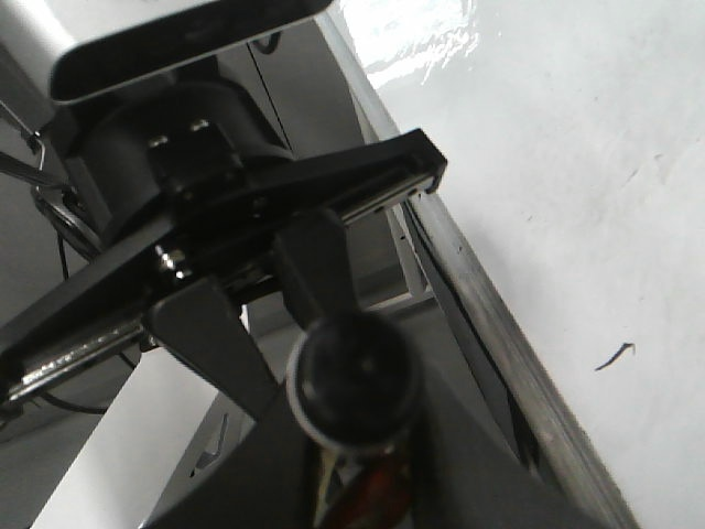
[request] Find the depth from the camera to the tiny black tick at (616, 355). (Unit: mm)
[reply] 219 mm
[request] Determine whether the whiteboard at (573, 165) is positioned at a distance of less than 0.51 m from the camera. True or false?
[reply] true
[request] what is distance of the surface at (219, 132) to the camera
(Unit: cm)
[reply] 15.4 cm
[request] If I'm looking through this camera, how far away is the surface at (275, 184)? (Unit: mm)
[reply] 164 mm
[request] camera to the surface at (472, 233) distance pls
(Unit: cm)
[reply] 31.6 cm
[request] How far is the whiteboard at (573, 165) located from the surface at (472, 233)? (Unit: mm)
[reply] 73 mm
